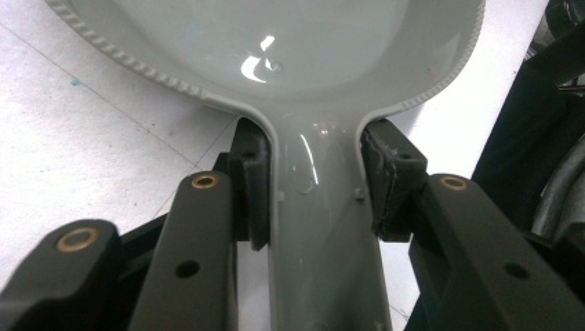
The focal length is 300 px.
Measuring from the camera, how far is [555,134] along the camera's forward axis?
268mm

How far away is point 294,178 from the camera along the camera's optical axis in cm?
8.7

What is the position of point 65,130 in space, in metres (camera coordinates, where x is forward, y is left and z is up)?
(0.101, 0.077, 0.012)

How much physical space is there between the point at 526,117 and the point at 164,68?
316mm

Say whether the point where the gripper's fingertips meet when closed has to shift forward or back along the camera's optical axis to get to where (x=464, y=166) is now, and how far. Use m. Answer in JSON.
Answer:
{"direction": "forward", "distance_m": 0.040}

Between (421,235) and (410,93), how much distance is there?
1.86 inches

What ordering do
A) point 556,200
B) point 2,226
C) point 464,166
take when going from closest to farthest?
1. point 2,226
2. point 464,166
3. point 556,200

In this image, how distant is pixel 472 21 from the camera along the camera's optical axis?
107 millimetres

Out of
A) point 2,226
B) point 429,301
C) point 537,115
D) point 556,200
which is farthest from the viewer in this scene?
point 537,115

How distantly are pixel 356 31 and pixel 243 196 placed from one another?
0.307 ft

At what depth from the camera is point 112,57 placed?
71mm

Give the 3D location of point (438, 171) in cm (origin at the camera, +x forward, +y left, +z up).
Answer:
(14.3, -6.9, -0.3)

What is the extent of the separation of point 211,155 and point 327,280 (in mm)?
64

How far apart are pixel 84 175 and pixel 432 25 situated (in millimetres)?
141

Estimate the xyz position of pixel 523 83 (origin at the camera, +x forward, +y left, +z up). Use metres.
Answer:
(0.275, -0.214, 0.076)

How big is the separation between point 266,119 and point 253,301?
6.7cm

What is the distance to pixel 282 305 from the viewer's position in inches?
3.02

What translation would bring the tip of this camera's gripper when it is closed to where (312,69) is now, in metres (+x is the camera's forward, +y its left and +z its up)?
(0.013, -0.003, 0.034)

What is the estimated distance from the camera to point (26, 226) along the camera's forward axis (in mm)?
93

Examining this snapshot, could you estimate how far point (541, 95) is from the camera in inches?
10.87

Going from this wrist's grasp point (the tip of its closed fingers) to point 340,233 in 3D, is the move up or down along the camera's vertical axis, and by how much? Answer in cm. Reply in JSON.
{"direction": "down", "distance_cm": 2.3}

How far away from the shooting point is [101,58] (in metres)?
0.108

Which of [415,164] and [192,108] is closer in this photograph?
[415,164]

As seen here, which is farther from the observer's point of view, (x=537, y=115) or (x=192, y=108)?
(x=537, y=115)

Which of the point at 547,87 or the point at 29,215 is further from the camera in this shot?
the point at 547,87

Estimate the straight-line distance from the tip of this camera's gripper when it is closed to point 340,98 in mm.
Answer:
24

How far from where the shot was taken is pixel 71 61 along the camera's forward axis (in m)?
0.105
